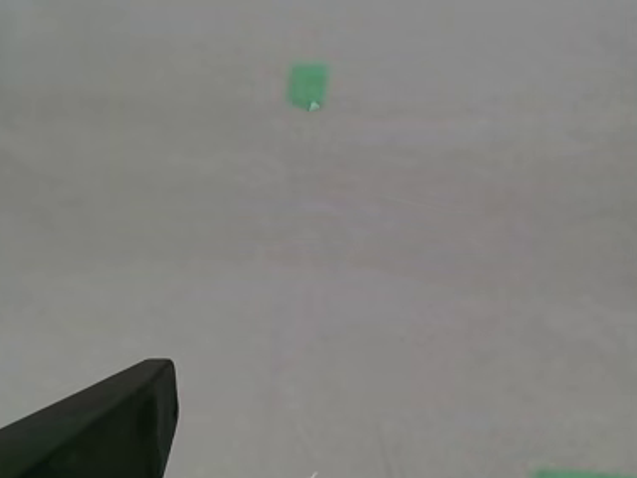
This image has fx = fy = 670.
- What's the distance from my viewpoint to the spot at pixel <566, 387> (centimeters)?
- 27.3 centimeters
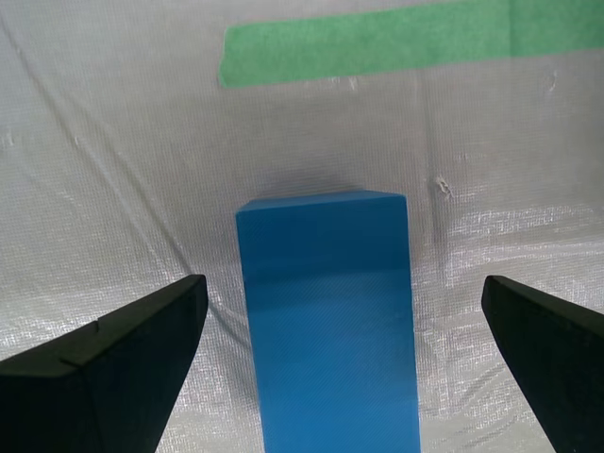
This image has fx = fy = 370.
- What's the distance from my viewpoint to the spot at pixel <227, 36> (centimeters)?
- 11.4 centimeters
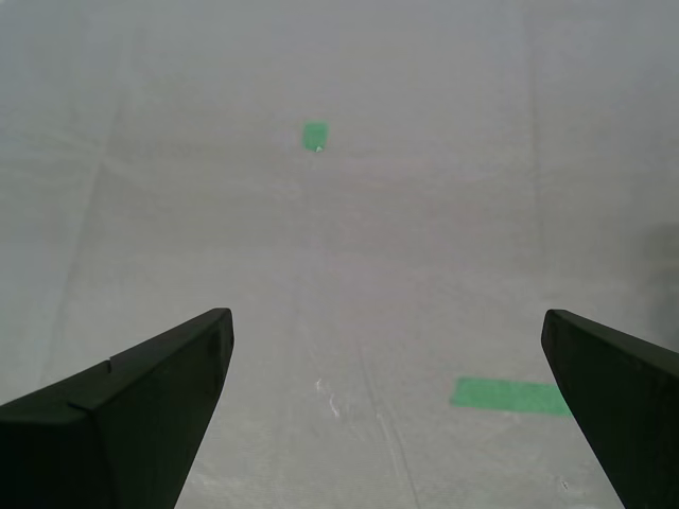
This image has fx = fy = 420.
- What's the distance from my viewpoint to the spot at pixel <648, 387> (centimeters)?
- 7.3 centimeters
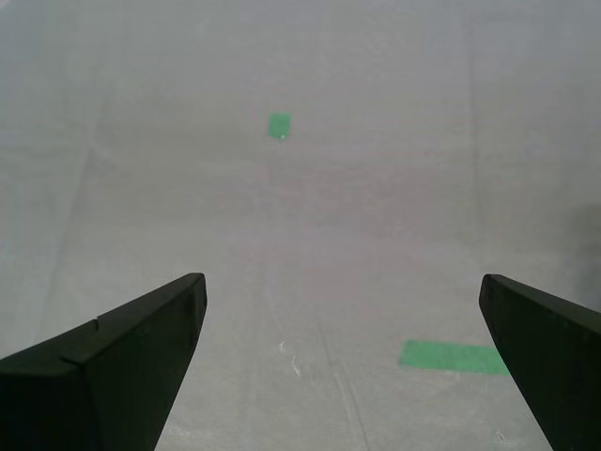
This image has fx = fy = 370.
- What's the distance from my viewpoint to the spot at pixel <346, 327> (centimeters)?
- 27.7 centimeters
